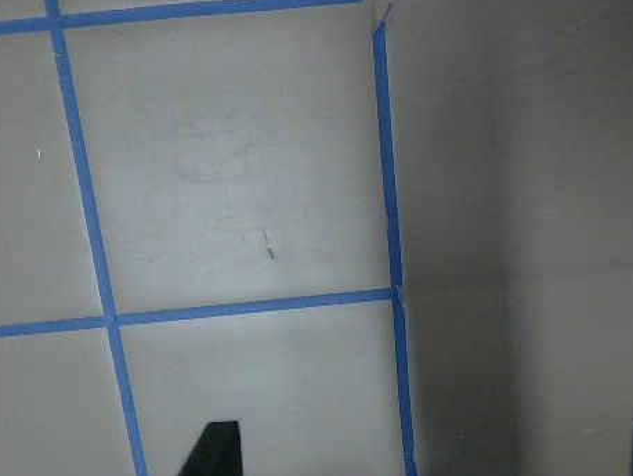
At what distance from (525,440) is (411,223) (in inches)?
9.01

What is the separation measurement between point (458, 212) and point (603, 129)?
0.438 ft

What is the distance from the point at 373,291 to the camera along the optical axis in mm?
538

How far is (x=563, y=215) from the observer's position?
51.6cm

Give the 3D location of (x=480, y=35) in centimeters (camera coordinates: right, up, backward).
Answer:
(12.6, 15.6, -48.4)

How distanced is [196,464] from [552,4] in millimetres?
460

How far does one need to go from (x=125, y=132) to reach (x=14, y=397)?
251 mm

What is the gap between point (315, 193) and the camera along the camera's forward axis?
52.0 centimetres

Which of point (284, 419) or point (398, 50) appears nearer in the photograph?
point (398, 50)

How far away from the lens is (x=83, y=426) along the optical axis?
0.577 m

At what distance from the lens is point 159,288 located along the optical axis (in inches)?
21.41

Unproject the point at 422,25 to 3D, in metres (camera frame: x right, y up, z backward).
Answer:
(0.081, 0.162, -0.484)

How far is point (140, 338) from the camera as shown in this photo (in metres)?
0.555

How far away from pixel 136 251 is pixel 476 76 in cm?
30.7

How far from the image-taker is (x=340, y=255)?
1.744 feet

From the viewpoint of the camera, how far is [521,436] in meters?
0.567

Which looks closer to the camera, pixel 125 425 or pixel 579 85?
pixel 579 85

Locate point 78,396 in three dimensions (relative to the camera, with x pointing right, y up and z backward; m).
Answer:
(-0.204, -0.136, -0.570)

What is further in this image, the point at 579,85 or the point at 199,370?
the point at 199,370

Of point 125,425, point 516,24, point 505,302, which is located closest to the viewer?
point 516,24

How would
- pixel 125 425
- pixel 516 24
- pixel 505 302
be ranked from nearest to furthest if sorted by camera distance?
pixel 516 24, pixel 505 302, pixel 125 425

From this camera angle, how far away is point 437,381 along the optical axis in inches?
21.90

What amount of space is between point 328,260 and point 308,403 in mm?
131
